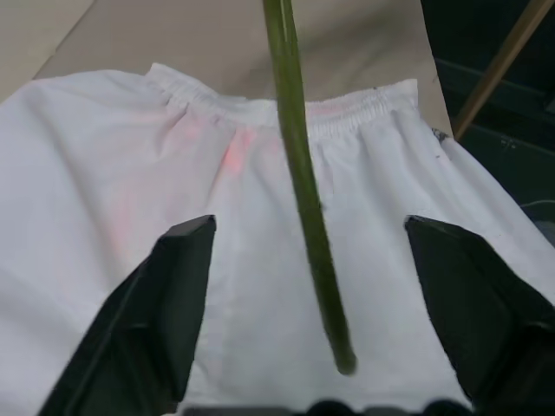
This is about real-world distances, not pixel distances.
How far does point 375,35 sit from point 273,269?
30.8cm

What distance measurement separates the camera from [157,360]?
0.214 feet

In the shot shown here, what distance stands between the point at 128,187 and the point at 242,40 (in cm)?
21.8

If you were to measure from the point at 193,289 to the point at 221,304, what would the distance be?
115 millimetres

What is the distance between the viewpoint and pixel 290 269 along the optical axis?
0.654 ft

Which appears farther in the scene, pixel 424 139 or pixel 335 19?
pixel 335 19

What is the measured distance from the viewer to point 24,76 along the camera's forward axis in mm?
311

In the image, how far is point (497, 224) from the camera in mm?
203

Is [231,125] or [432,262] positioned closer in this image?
[432,262]

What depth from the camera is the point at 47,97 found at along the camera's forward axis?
9.32 inches

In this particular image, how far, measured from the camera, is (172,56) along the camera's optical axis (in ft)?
1.097

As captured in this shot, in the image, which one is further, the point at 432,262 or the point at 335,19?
the point at 335,19

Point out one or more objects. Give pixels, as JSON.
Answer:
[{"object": "wire", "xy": [299, 172]}]

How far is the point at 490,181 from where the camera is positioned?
0.218m

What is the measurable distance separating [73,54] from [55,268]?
246 mm

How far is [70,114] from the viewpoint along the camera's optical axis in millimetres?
237

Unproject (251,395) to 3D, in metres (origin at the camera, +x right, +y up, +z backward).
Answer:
(-0.012, -0.091, -0.166)

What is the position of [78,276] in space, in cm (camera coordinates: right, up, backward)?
(-11.0, -3.7, -18.8)
